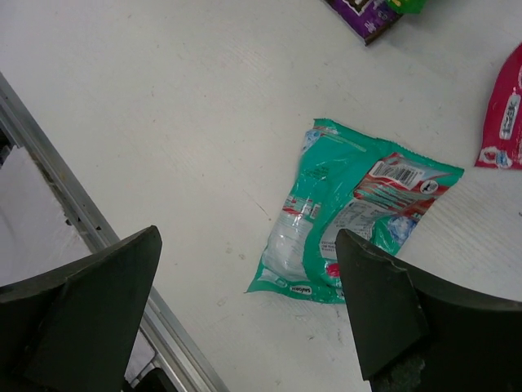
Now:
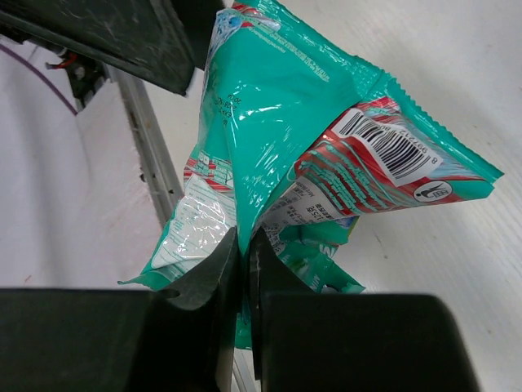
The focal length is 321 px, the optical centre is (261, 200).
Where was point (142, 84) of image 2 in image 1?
[51, 145]
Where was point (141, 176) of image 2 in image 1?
[66, 221]
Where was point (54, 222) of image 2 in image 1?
out of view
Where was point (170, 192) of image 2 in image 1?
[98, 229]
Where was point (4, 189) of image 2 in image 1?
out of view
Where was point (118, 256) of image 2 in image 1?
hidden
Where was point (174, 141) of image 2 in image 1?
[90, 184]
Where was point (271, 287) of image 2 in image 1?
on the gripper
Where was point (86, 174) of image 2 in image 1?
[9, 237]
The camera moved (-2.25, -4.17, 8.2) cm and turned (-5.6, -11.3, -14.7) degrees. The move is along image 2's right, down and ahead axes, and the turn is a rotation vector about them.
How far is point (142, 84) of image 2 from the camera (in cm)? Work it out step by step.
Same point in image 1: (51, 145)
Lens distortion: small
Corrected for the turn = (51, 145) rotated by (5.6, 11.3, 14.7) degrees = (150, 78)
Shift in x = 150 - 142 = 8 px, too small to triangulate
Depth by eye ≈ 40.2 cm
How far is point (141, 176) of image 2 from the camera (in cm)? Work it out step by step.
Same point in image 1: (66, 221)
Lens distortion: small
Corrected for the turn = (66, 221) rotated by (5.6, 11.3, 14.7) degrees = (148, 151)
Shift in y = 151 - 176 = -25 px
Pixels from centre = 151 - 200 = -49 px
Depth = (focal length · move down - pixels from centre · move ahead) / shift = (321 · (-4.17) - (-49) · 8.2) / (-25) = (-1338.57 - (-401.8)) / (-25) = -936.77 / (-25) = 37.5 cm
